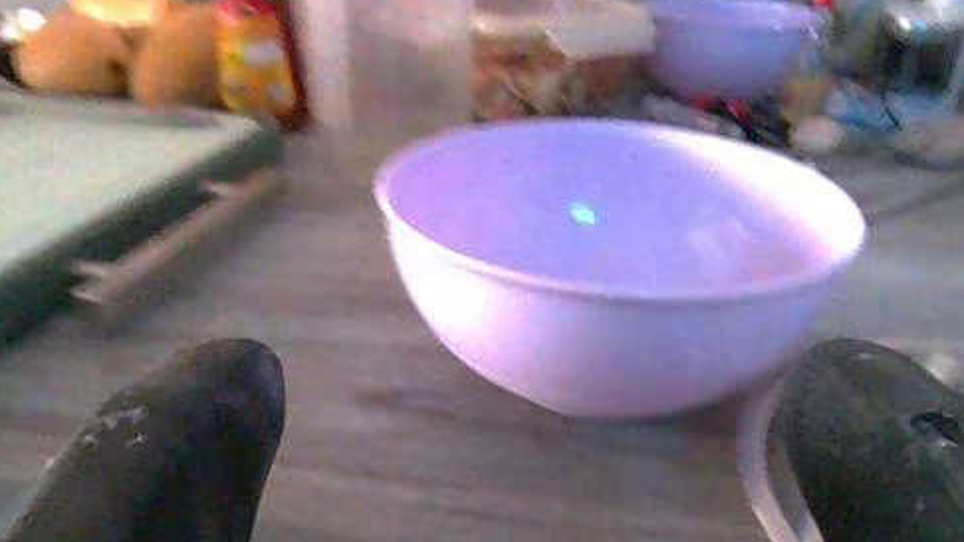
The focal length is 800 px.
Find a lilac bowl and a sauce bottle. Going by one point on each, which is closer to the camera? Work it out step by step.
Lilac bowl: at (615, 269), depth ≈ 28.6 cm
Sauce bottle: at (258, 64), depth ≈ 46.3 cm
Depths: 28.6 < 46.3
Closer to the camera: lilac bowl
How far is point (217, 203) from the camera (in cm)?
34.1
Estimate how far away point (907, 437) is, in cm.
7.4
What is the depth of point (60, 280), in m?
0.286
